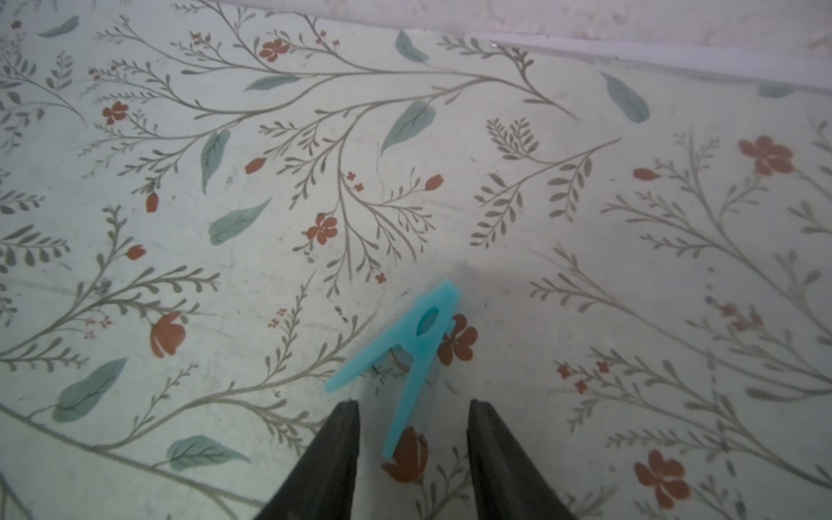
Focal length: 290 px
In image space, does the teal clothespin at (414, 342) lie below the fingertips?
No.
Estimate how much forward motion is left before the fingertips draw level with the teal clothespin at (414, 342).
Looking down the gripper's axis, the fingertips are behind the teal clothespin at (414, 342) by 0.014m.
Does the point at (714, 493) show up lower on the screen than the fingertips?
Yes.
